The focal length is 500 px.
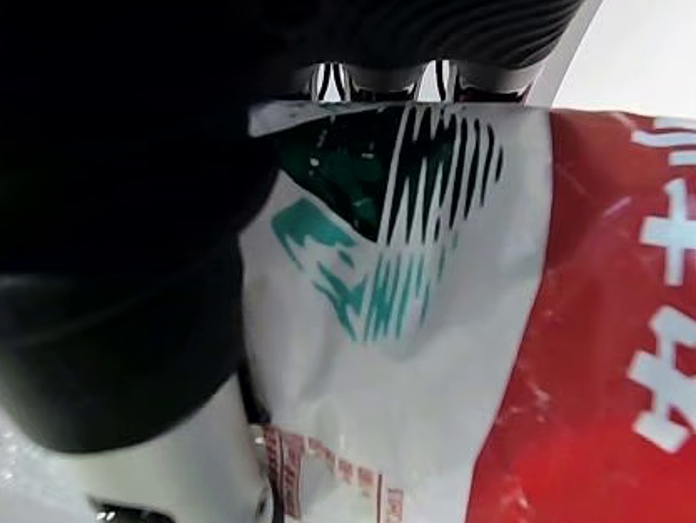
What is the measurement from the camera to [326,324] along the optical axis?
0.077 metres

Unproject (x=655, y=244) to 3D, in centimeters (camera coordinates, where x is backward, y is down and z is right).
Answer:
(-6.9, -0.2, 4.2)

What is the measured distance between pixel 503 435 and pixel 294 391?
0.102 feet

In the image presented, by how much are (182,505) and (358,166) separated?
0.056 meters

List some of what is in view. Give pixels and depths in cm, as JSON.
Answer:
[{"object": "red-and-white label", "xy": [630, 373], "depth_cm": 6.8}]

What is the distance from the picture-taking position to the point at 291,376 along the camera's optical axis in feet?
0.256

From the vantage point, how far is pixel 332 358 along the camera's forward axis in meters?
0.077

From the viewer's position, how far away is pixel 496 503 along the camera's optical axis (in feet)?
0.241

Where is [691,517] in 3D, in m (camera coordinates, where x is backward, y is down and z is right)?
(-0.067, 0.033, 0.045)

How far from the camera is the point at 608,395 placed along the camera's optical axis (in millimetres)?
68

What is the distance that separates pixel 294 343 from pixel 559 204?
0.145 ft

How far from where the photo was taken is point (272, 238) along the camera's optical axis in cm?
7.7

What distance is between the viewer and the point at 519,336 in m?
0.072

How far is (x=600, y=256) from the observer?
7.0 cm
